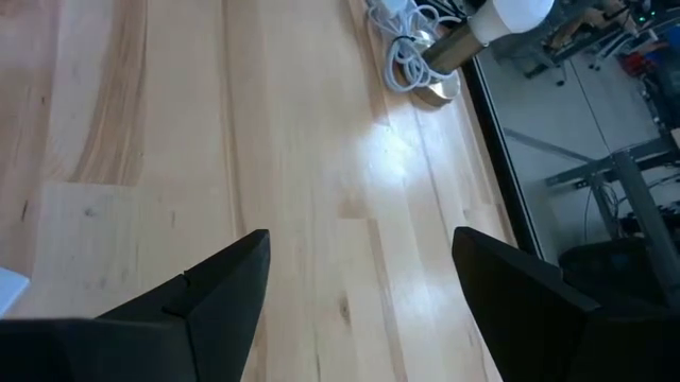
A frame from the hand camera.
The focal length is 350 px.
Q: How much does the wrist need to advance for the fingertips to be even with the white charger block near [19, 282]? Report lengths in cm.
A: 2.2 centimeters along the approach axis.
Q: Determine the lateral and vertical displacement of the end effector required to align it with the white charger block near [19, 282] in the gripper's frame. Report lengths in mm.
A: Go 141 millimeters to the left and 30 millimeters down.
